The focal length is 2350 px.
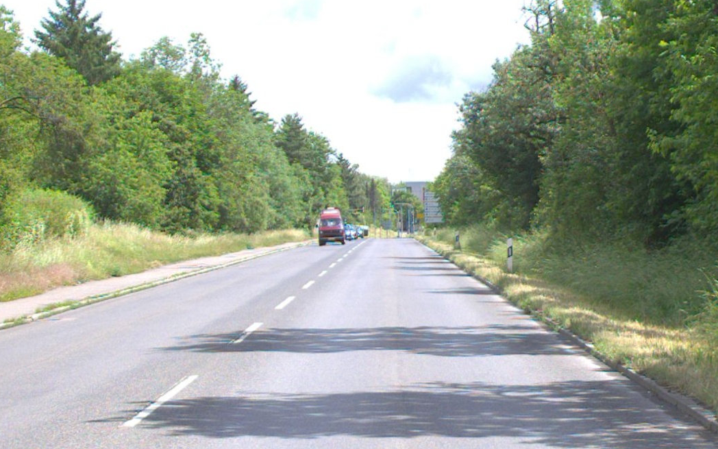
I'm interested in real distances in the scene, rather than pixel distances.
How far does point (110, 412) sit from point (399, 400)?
247 centimetres

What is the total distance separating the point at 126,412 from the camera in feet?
63.0

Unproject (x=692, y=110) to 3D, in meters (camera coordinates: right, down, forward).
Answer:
(7.16, -2.43, 50.32)

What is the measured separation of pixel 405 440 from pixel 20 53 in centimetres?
4643

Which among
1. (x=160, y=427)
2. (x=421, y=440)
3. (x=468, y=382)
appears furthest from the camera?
(x=468, y=382)

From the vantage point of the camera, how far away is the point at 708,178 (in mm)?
50692

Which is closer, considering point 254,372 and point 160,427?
point 160,427

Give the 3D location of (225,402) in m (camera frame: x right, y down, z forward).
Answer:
(-1.13, 1.49, 19.91)

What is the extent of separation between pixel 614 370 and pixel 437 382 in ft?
8.52

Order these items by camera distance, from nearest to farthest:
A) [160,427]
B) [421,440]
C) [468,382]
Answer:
[421,440] → [160,427] → [468,382]

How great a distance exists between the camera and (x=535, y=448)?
1577 centimetres

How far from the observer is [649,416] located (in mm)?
18444

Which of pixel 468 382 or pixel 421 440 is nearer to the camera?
pixel 421 440

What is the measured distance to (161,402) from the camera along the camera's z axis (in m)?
19.9

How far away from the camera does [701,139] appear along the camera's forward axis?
42.8 meters

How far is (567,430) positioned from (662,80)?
3359 cm

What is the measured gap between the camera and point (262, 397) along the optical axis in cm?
2072

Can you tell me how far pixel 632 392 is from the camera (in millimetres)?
20739

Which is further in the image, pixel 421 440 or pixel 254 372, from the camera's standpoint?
pixel 254 372

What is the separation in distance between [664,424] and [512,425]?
1142 millimetres

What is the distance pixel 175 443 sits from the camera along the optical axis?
16.2 metres

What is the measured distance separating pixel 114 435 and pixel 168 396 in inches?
158

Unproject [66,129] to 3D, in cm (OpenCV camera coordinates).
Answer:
(-766, -248, 6168)
